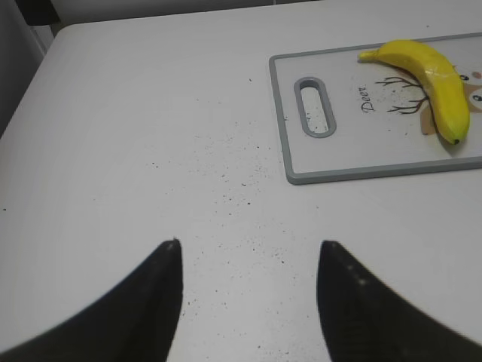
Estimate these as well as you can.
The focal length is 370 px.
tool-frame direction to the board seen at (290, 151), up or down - Down
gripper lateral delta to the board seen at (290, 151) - Right 5.0 cm
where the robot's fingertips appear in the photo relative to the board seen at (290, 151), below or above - Below
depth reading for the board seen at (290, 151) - 42.4 cm
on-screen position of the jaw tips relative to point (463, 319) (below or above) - Above
